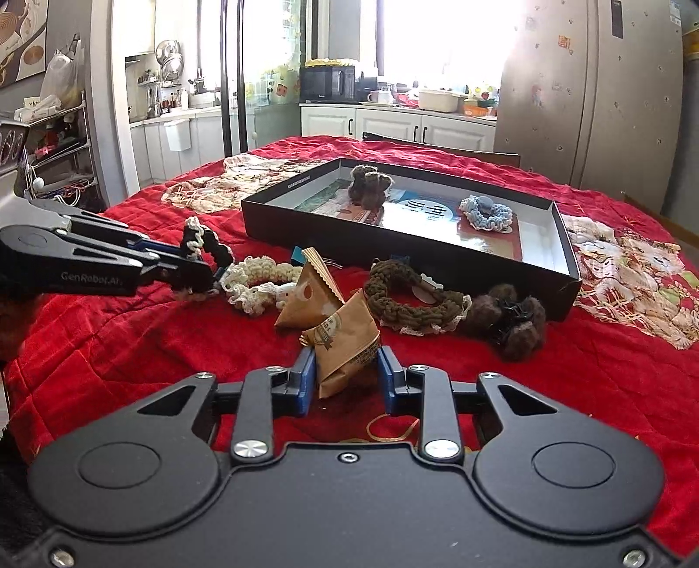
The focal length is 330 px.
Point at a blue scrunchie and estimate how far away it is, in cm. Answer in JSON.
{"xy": [484, 213], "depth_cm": 36.2}
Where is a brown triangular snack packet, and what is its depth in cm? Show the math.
Pixel: (345, 342)
Opposite edges: (323, 321), (360, 369)
Apparent size = √((360 - 323)² + (369 - 321)²) = 61 px
True size ≈ 2.7 cm
Depth = focal length × true size / apparent size = 330 × 2.7 / 61 = 14.6 cm
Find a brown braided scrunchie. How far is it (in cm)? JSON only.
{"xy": [387, 275], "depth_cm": 23.9}
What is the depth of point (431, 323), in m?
0.21
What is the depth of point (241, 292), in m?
0.23
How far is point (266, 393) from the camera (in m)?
0.08
